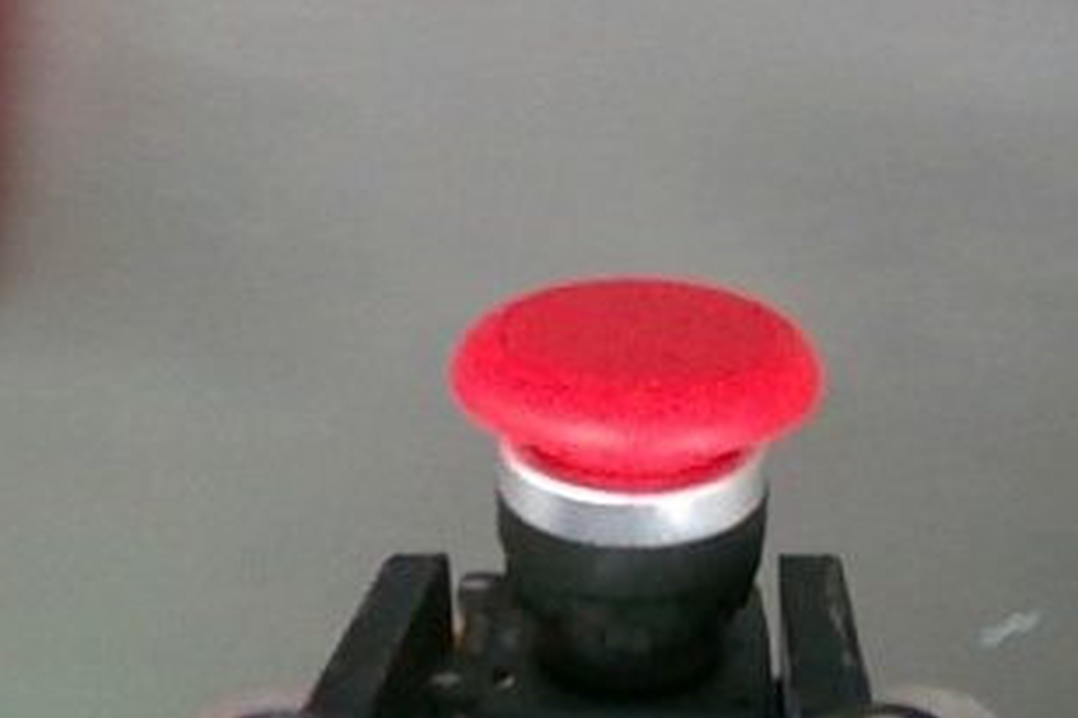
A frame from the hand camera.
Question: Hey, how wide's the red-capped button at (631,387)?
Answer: 3.7cm

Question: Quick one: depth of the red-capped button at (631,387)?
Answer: 13.4cm

